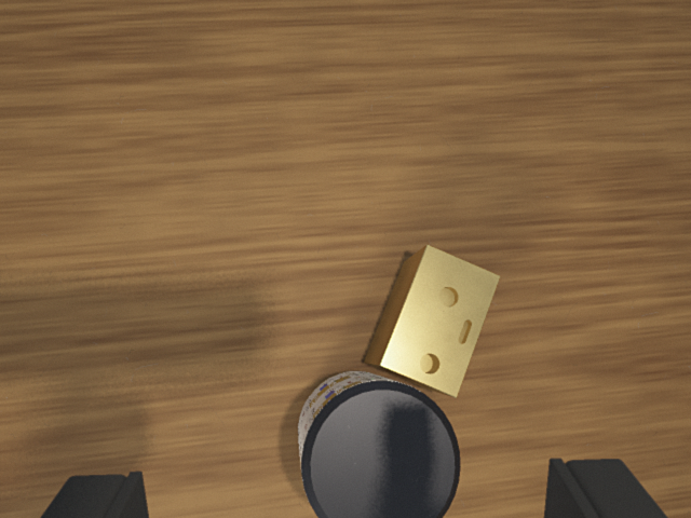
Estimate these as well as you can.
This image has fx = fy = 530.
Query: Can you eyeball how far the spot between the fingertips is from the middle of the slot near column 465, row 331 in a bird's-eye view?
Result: 9.5 cm
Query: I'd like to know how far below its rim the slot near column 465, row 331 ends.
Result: 0.7 cm
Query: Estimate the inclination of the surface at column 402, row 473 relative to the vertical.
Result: 90°
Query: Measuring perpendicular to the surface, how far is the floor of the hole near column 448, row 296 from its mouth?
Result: 0.7 cm
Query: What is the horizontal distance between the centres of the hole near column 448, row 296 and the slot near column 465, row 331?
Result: 2.2 cm
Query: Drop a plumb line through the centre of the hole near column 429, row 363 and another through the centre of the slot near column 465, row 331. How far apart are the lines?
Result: 2.7 cm
